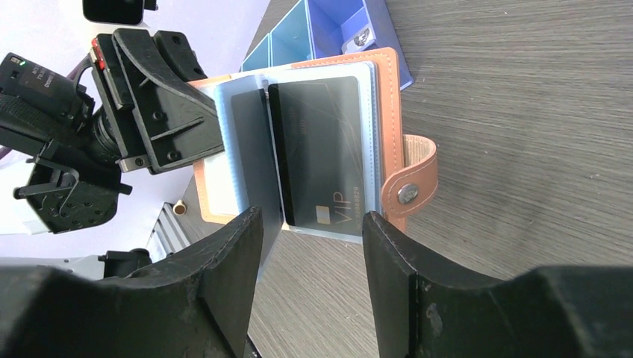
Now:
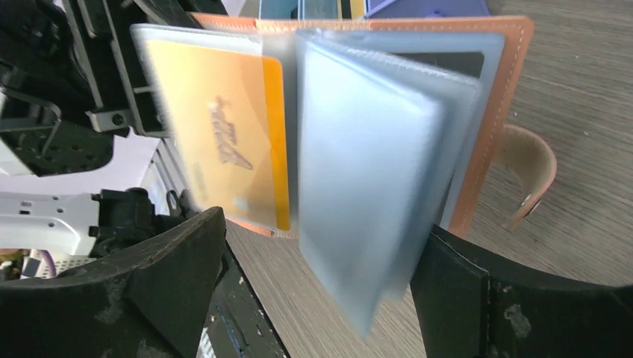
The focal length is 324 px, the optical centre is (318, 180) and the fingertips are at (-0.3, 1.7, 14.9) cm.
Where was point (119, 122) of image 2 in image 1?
[140, 164]
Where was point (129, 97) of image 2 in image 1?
[146, 145]
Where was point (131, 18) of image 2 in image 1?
[147, 92]
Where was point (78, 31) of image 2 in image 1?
[109, 106]
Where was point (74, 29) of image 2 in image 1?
[106, 105]
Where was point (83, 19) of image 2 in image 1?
[113, 97]
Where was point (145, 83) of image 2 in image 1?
[160, 132]
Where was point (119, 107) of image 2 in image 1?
[139, 154]
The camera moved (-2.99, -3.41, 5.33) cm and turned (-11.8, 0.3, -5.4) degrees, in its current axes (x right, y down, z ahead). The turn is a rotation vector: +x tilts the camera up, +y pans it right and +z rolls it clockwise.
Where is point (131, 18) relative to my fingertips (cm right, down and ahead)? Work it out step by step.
Match in image 1: (147, 92)
Lens distortion: too large to triangulate
Depth ≈ 15.1 cm
Right of the camera ≈ -8.8 cm
Down from the camera ≈ -7.7 cm
Offset = (right, down, depth) − fingertips = (-8.8, -7.7, 15.1) − (-0.3, 1.7, 14.9) = (-8.5, -9.4, 0.2) cm
Between the fingers? no
